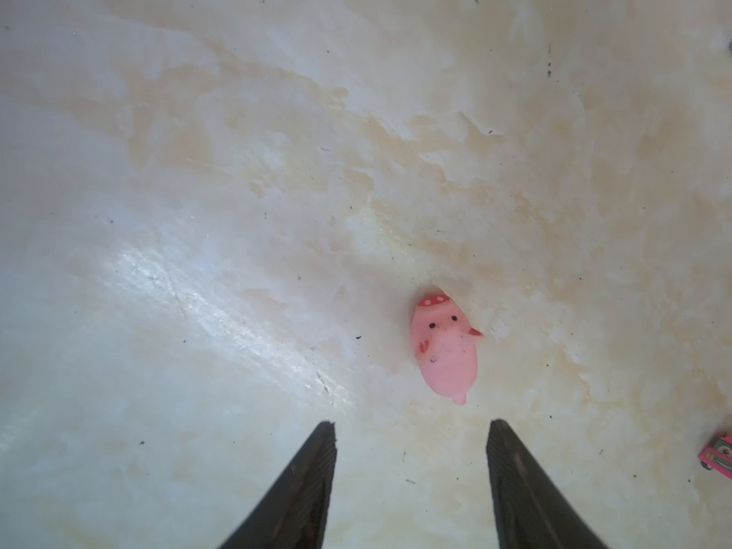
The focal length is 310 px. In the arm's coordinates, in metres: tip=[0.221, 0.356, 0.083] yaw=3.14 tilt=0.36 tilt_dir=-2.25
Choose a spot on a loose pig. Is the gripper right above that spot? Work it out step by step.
Loose pig: at (445, 351)
Going straight down, the gripper lands at: (377, 336)
Gap right in the image ≈ 0.029 m
Gap up in the image ≈ 0.000 m
Image right, in the arm's axes = (cos(yaw), sin(yaw)) = (cos(3.14), sin(3.14)) = (-1.000, 0.002)
Image up, in the arm's axes = (-sin(yaw), cos(yaw)) = (-0.002, -1.000)
Move = gap right · image right + gap up · image up = 0.029 · (-1.000, 0.002) + 0.000 · (-0.002, -1.000) = (-0.029, 0.000) m
Target = tip + move = (0.221, 0.356) + (-0.029, 0.000) = (0.192, 0.356) m
Length of the move = √((-0.029)² + 0.000²) = 0.029 m
Lined up (within 0.02 m)? 0.029 ≥ 0.02, so no
